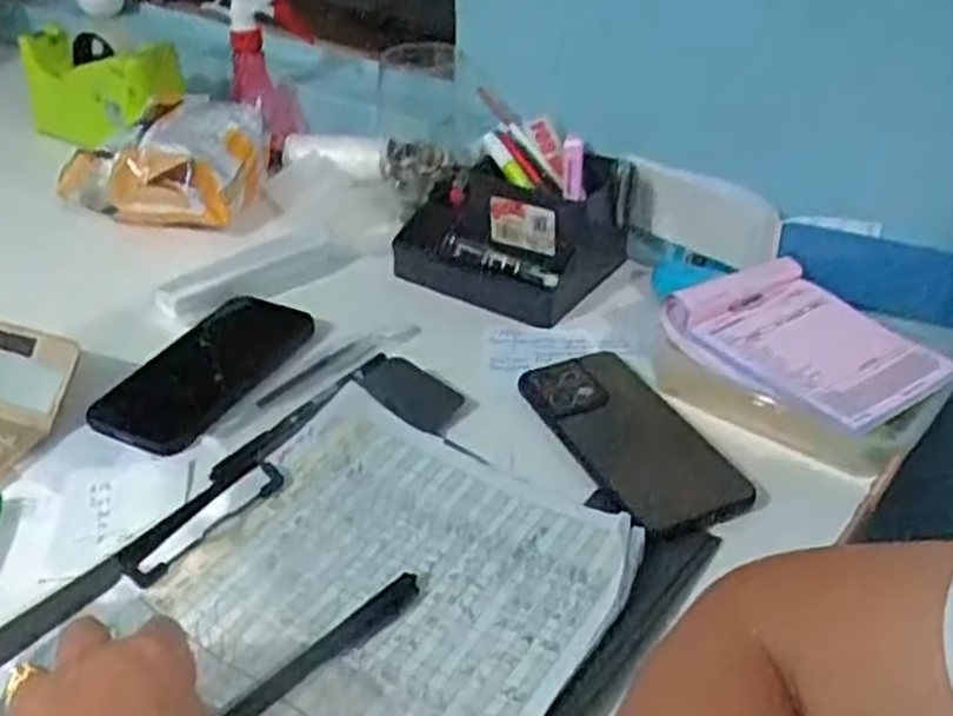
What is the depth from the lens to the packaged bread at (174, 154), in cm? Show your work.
Opposite edges: (62, 166), (265, 178)
Actual size across the view ~ 18.1 cm
Size in the image = sqrt((265 - 62)**2 + (178 - 166)**2) = 203 px
Focal length ~ 900 px
Distance from the camera = focal length * actual size / size in the image = 900 * 18.1 / 203 = 80.2 cm
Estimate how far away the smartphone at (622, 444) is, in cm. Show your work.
Opposite edges: (548, 365), (715, 524)
Actual size across the view ~ 14.0 cm
Size in the image = sqrt((715 - 548)**2 + (524 - 365)**2) = 231 px
Distance from the camera = focal length * actual size / size in the image = 900 * 14.0 / 231 = 54.5 cm
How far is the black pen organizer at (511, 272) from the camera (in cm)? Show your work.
Opposite edges: (392, 241), (627, 240)
Actual size across the view ~ 18.0 cm
Size in the image = sqrt((627 - 392)**2 + (241 - 240)**2) = 235 px
Distance from the camera = focal length * actual size / size in the image = 900 * 18.0 / 235 = 68.9 cm
